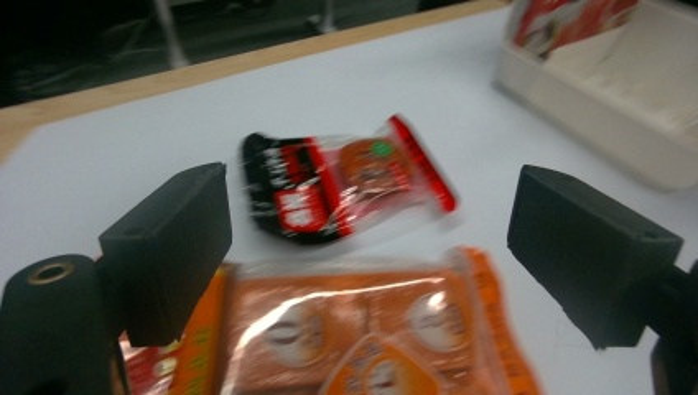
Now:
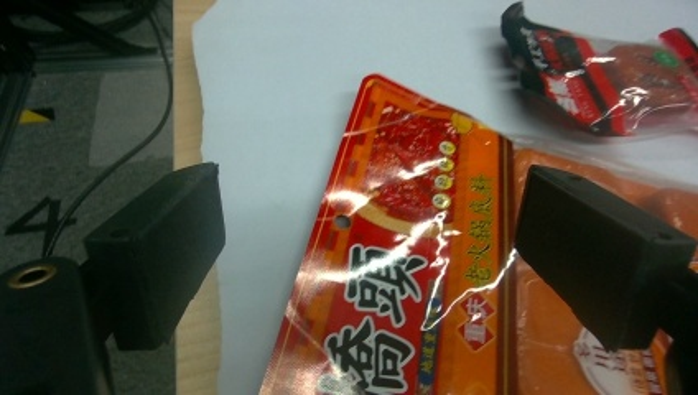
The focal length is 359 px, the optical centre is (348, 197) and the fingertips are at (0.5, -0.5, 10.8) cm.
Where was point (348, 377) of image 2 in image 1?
out of view
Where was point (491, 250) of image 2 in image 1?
out of view
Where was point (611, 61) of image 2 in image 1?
[338, 163]
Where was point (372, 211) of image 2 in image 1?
out of view
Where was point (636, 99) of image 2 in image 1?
[354, 197]
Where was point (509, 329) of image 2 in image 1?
out of view
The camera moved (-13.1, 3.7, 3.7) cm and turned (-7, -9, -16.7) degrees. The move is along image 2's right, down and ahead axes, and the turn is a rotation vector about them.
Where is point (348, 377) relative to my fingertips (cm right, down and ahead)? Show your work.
In image 1: out of view, so can't triangulate
Depth ≈ 13.1 cm
Right of the camera = (x - centre x) * depth / focal length = (348 - 348) * 13.1 / 359 = 0.0 cm
Down from the camera = (y - centre y) * depth / focal length = (377 - 197) * 13.1 / 359 = 6.6 cm
From the fingertips = (right, down, depth) - fingertips = (0.0, 6.6, 13.1) - (0.5, -0.5, 10.8) = (-0.5, 7.1, 2.3) cm
Between the fingers? no
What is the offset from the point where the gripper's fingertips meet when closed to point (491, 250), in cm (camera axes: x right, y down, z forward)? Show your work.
In image 1: out of view, so can't triangulate
Depth ≈ 15.9 cm
Right of the camera = (x - centre x) * depth / focal length = (491 - 348) * 15.9 / 359 = 6.3 cm
Down from the camera = (y - centre y) * depth / focal length = (250 - 197) * 15.9 / 359 = 2.3 cm
From the fingertips = (right, down, depth) - fingertips = (6.3, 2.3, 15.9) - (0.5, -0.5, 10.8) = (5.8, 2.8, 5.1) cm
Between the fingers? no
